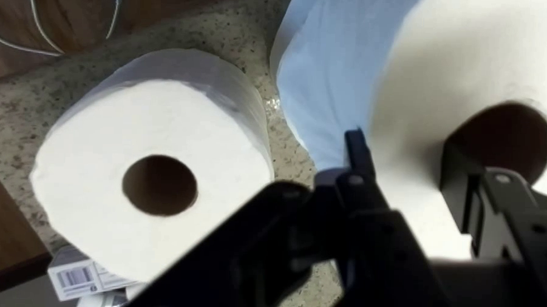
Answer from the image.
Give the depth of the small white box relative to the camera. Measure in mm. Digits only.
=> 371
